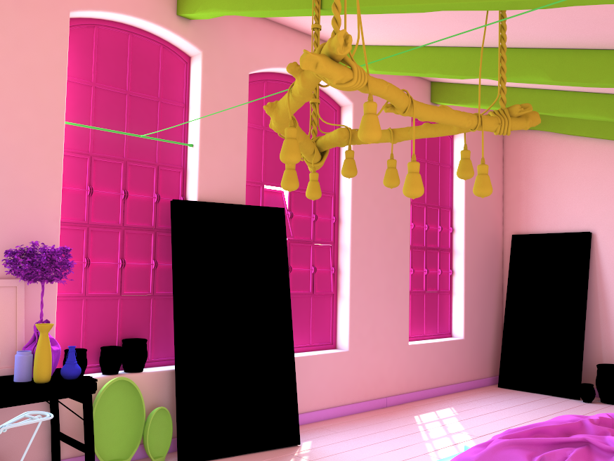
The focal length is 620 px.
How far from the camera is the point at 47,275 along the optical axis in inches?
169

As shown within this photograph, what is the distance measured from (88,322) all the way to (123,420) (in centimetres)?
85

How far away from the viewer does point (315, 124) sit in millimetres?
4155

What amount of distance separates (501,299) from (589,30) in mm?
5552

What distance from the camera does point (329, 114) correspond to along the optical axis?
721 cm

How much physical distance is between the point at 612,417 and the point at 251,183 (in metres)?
3.91

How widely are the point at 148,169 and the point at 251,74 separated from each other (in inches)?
62.2

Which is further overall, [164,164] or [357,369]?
[357,369]

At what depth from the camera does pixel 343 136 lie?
3.91 meters

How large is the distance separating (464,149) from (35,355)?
304 cm

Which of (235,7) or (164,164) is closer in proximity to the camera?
(235,7)

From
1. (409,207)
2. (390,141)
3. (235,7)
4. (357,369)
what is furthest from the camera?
(409,207)

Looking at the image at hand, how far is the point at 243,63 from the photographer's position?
6.10m

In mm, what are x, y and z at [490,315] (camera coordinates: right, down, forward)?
(2682, 1246, 9045)

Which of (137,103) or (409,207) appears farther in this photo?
(409,207)

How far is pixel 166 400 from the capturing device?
17.7 feet

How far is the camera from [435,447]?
5.68 m

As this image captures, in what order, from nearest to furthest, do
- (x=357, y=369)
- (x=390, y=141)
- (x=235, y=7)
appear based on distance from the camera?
(x=390, y=141) → (x=235, y=7) → (x=357, y=369)

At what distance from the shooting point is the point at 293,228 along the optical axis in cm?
676

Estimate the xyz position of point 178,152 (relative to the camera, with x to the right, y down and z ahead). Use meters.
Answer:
(-1.19, -0.72, 5.83)

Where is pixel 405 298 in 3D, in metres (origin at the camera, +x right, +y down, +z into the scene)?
(1.22, 0.84, 7.70)

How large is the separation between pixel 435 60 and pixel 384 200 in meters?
2.02

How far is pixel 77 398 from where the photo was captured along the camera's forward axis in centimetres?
434
